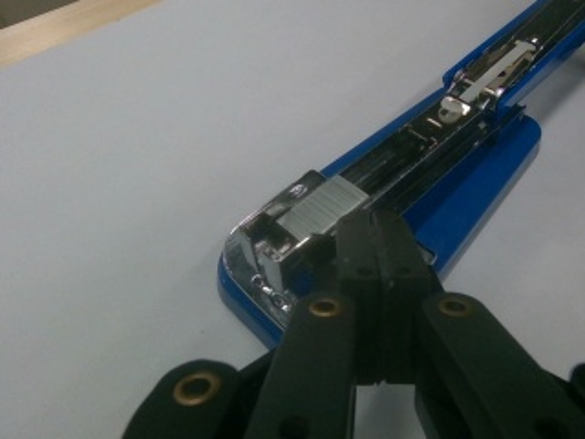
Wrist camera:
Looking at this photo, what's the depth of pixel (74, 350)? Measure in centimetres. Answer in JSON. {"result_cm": 12.4}
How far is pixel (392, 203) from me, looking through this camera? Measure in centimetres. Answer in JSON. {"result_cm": 11.3}
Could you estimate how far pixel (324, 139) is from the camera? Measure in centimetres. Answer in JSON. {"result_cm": 17.0}
